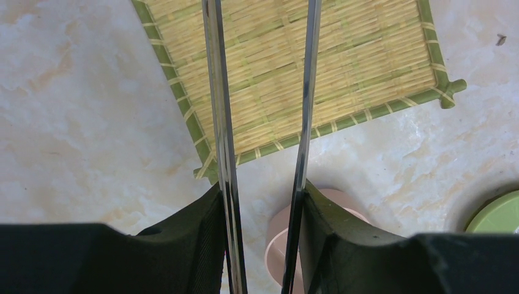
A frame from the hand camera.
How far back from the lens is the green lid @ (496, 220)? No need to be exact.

around 25 centimetres

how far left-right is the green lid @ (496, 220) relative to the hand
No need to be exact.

22 centimetres to the right

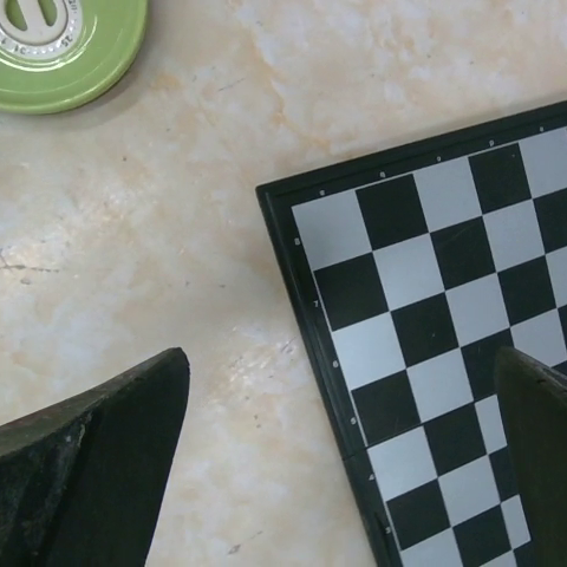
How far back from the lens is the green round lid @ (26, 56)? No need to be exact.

around 24 centimetres

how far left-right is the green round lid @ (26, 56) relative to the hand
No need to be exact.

15 centimetres to the left

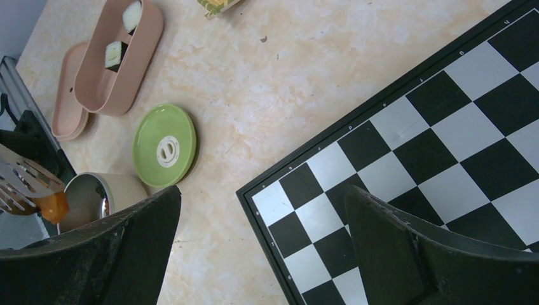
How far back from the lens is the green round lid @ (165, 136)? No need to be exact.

around 38 centimetres

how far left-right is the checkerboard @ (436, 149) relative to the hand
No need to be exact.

14 centimetres to the right

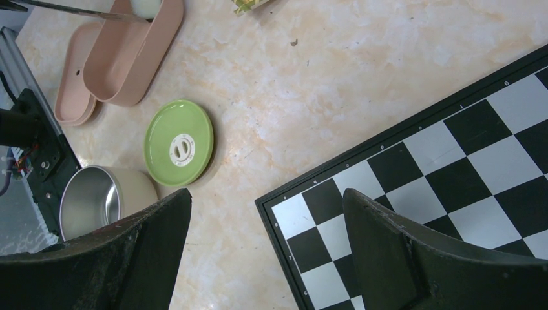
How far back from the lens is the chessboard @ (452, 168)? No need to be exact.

around 23 centimetres

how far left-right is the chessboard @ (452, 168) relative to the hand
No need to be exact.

15 centimetres to the right

